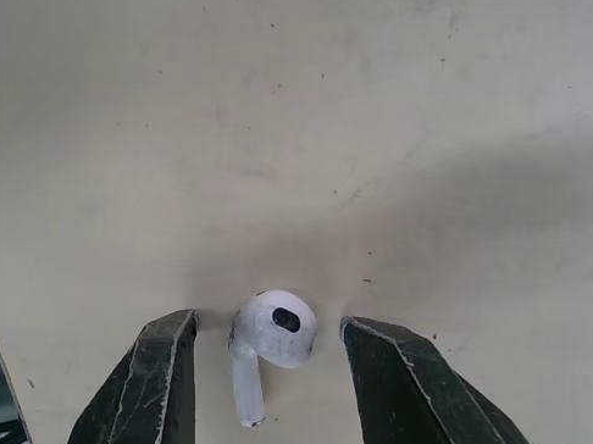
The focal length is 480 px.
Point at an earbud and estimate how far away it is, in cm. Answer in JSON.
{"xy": [273, 326], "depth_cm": 9.7}
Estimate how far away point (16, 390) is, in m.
0.104
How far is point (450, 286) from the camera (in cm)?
9.8
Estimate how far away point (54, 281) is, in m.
0.099
